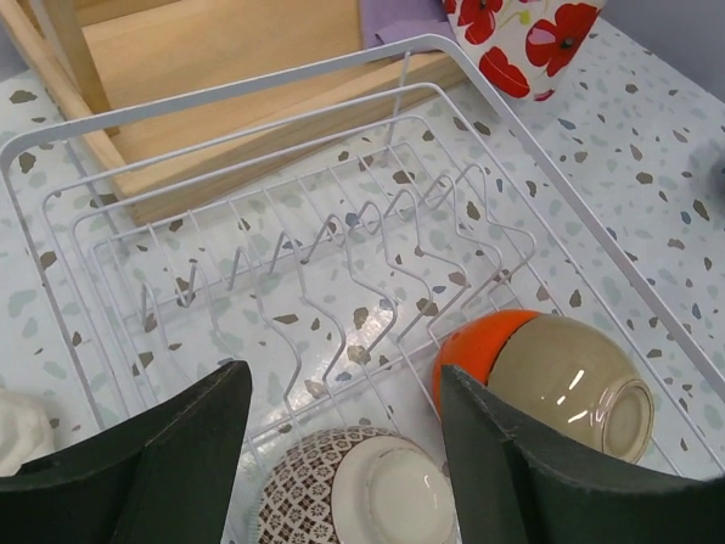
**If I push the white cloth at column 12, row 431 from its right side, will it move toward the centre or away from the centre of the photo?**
away from the centre

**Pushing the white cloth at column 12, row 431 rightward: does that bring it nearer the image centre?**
yes

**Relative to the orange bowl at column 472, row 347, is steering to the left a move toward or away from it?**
away from

